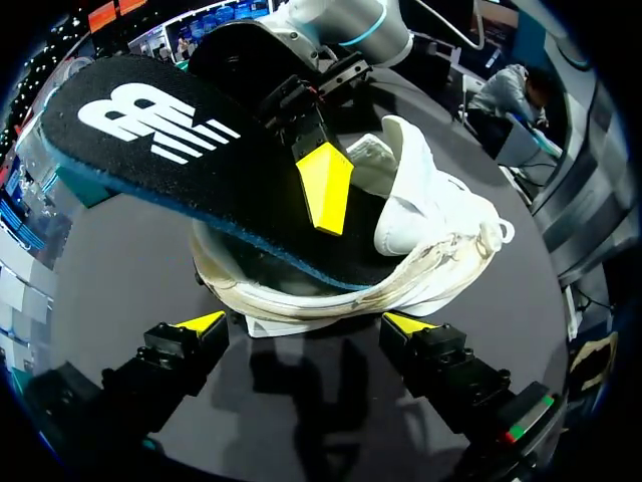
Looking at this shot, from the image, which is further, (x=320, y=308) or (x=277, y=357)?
(x=277, y=357)

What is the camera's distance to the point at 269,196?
0.244ft

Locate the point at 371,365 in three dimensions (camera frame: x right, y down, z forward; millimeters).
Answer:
(49, 107, 156)

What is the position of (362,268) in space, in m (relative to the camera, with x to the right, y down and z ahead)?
(0.025, 0.015, 0.108)

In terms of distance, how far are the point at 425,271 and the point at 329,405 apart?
0.134 m

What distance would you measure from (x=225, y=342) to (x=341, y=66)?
17.9cm

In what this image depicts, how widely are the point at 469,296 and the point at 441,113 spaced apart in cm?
44.4

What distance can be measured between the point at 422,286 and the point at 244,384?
166 millimetres

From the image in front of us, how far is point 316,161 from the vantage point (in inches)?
3.62

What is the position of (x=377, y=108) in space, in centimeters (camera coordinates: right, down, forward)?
(13.2, -27.5, 36.9)

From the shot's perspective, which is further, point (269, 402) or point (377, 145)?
point (269, 402)

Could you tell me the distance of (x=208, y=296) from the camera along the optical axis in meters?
0.189

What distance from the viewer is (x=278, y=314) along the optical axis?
0.112 m

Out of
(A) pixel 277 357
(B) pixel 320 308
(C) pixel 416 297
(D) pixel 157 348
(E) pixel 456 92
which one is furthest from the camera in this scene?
(E) pixel 456 92

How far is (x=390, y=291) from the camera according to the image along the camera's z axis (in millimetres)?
113

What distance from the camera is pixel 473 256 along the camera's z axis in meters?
0.138

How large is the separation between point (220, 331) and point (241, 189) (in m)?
0.069

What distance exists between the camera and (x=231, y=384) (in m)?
0.147

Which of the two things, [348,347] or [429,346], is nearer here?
[429,346]

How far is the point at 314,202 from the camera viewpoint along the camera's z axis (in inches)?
3.54

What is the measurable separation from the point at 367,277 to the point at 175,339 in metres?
0.093

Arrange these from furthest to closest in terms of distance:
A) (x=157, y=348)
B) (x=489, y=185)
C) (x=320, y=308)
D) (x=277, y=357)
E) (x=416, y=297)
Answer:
(x=489, y=185)
(x=277, y=357)
(x=416, y=297)
(x=320, y=308)
(x=157, y=348)

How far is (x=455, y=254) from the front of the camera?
127 mm
